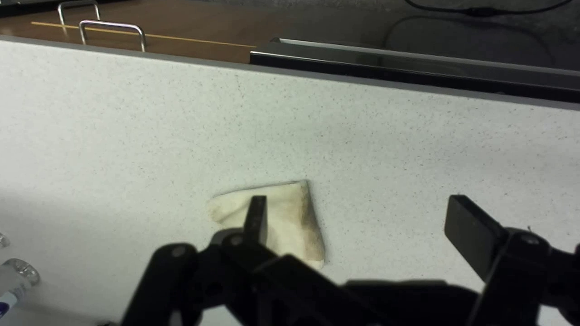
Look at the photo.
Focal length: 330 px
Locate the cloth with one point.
<290, 222>
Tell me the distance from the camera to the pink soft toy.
I can't answer that: there isn't a pink soft toy in the photo.
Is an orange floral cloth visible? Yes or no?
No.
